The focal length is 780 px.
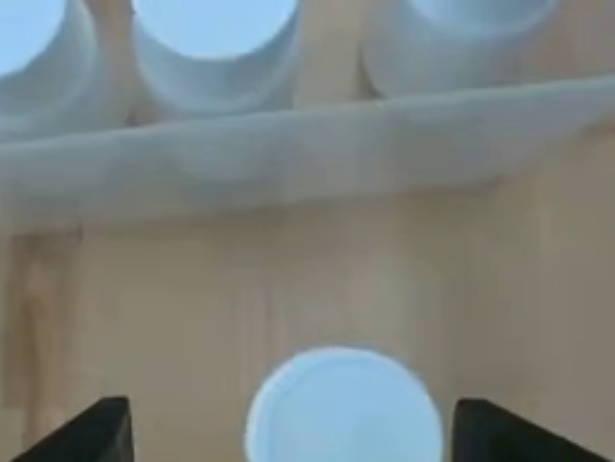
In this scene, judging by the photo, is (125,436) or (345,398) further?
(345,398)

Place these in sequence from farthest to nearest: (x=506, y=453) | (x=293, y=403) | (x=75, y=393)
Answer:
(x=75, y=393)
(x=293, y=403)
(x=506, y=453)

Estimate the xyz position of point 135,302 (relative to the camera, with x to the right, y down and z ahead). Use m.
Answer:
(-0.051, 0.021, 0.222)

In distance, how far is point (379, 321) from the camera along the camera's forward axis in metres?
0.226

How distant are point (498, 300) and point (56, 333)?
0.129 m

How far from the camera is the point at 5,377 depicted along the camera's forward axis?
0.213m

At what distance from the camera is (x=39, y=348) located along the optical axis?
0.216 m

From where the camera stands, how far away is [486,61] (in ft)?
0.658

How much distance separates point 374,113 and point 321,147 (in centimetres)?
2.1

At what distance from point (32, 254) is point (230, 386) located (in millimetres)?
71

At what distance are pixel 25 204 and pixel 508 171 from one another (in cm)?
13.9

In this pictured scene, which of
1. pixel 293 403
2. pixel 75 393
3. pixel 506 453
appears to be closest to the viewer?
pixel 506 453

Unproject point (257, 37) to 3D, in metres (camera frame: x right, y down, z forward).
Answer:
(-0.011, -0.040, 0.164)

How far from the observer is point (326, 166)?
0.674ft

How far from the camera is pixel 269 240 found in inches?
9.06

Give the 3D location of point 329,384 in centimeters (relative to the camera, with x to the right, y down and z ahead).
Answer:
(0.4, 3.0, 15.3)

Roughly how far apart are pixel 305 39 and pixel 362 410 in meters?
0.135

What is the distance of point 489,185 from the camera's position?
24.1 cm

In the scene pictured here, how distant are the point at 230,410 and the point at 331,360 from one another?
0.238 feet

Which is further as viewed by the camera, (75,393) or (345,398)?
(75,393)

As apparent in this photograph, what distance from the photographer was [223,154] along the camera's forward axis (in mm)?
178

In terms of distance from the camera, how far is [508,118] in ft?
0.613

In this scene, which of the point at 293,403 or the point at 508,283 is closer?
the point at 293,403
